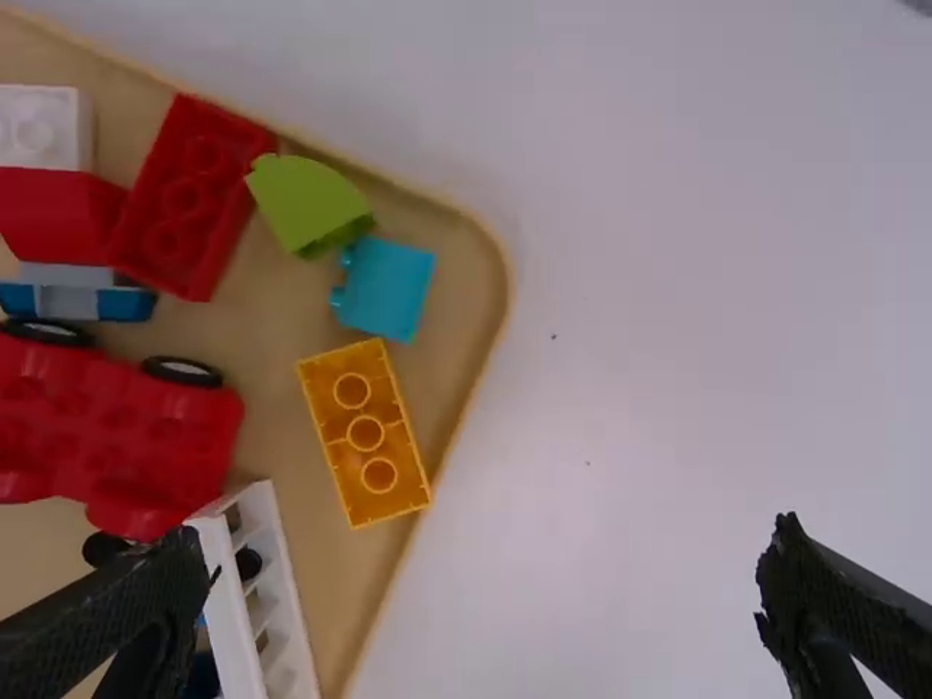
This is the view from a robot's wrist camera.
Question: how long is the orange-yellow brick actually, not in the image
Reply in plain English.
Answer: I'd say 65 mm.

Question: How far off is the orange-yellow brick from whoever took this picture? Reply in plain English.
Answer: Somewhere near 209 mm.

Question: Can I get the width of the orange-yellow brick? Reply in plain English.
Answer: I'd say 33 mm.

